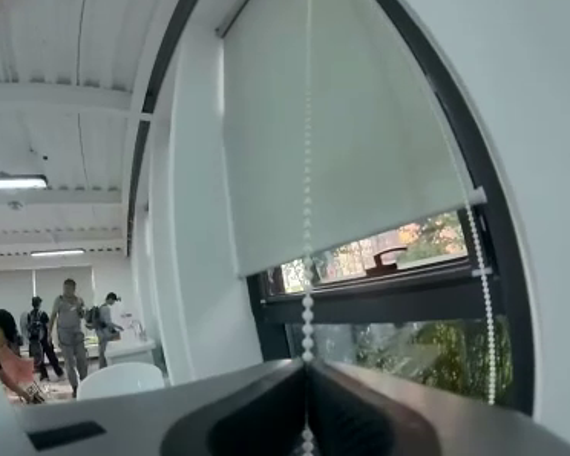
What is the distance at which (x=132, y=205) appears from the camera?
335.9 cm

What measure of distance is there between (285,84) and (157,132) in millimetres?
1533

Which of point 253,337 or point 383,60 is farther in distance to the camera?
point 253,337

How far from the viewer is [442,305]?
1.130ft

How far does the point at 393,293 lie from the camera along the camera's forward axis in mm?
421

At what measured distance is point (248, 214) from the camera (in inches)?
30.29

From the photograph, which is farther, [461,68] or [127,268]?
[127,268]

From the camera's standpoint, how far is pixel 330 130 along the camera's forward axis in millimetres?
511

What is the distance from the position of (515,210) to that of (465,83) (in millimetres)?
220

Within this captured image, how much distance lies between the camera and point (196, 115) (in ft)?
2.93

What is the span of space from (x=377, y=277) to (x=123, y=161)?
10.099 ft

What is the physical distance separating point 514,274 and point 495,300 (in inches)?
3.12

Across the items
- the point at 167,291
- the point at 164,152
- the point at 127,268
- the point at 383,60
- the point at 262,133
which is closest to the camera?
the point at 383,60

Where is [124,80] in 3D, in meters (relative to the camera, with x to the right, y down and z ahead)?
(-1.325, -1.214, 1.567)

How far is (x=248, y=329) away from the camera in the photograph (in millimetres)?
770

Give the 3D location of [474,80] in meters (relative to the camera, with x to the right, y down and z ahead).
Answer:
(0.292, -0.246, 0.266)

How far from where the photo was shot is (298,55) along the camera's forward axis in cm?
60.9

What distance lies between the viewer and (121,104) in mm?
1650

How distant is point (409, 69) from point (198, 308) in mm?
835

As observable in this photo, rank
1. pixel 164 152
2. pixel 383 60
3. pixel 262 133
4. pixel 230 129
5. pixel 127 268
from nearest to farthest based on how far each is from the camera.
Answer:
pixel 383 60 < pixel 262 133 < pixel 230 129 < pixel 164 152 < pixel 127 268

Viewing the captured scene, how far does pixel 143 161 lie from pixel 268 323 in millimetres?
2476

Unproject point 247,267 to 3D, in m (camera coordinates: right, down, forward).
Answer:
(-0.128, 0.131, 0.775)

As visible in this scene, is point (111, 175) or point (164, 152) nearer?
point (164, 152)
